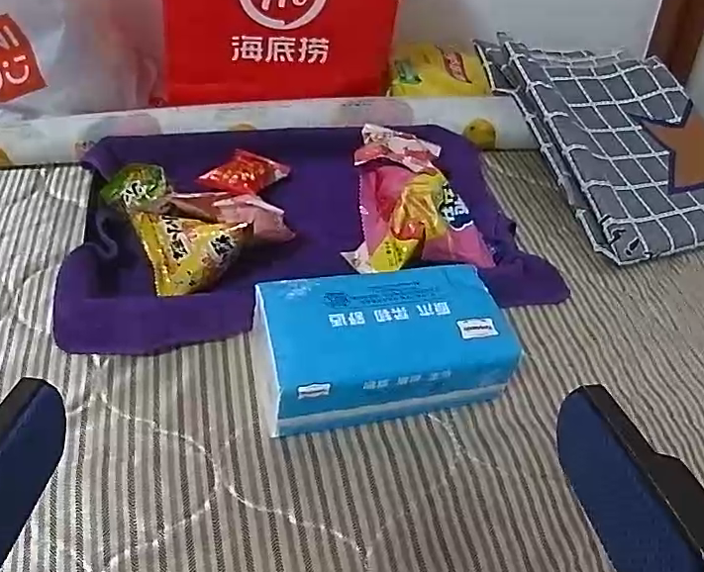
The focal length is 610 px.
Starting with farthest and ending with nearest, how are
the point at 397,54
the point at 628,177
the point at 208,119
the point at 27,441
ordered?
the point at 397,54 → the point at 628,177 → the point at 208,119 → the point at 27,441

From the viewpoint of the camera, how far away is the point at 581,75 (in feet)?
2.220

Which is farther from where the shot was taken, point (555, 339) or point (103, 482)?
point (555, 339)

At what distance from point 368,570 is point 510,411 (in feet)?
0.504

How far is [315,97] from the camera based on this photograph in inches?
23.86

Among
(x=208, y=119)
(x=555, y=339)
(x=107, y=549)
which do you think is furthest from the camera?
(x=208, y=119)

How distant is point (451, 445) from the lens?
0.385 meters

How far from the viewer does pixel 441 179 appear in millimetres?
458

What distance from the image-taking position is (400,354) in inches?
14.24

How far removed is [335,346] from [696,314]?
1.188 feet

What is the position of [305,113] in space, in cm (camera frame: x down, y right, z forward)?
(-16.5, -4.4, 56.6)

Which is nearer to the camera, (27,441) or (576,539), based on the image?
(27,441)

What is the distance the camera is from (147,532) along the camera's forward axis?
0.316 meters

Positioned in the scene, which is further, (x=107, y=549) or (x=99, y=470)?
(x=99, y=470)

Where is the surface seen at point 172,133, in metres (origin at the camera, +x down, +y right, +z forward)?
(-0.139, -0.164, 0.529)

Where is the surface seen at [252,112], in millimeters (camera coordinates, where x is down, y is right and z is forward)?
(-163, -93, 553)

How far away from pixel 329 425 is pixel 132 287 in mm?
184

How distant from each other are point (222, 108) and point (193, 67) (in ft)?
0.191

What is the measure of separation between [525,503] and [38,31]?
0.536 metres

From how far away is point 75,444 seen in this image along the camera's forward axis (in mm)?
346

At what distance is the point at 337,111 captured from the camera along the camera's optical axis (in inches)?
22.60

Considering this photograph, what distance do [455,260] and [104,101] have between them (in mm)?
365

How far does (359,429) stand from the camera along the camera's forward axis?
1.279 ft
